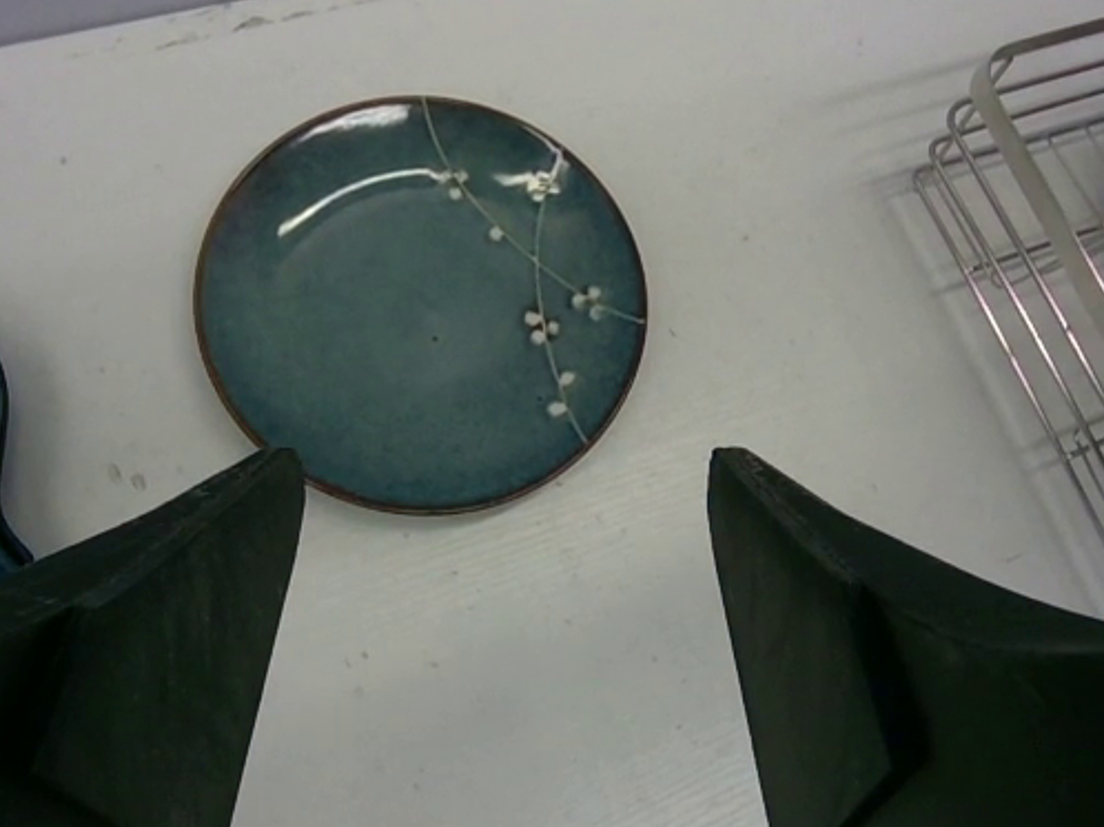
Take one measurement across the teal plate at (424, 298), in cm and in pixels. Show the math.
True span ~ 20.5 cm
Opposite edges: (244, 173), (600, 434)
Span in the image = sqrt((600 - 244)**2 + (434 - 173)**2) = 441 px
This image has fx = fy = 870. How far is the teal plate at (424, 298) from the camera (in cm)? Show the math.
Depth = focal length * true span / span in the image = 870 * 20.5 / 441 = 40.4 cm
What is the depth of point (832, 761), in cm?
8.8
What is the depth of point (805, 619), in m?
0.096
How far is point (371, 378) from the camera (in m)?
0.397
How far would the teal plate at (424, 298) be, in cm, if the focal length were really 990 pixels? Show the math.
Depth = focal length * true span / span in the image = 990 * 20.5 / 441 = 46.0 cm
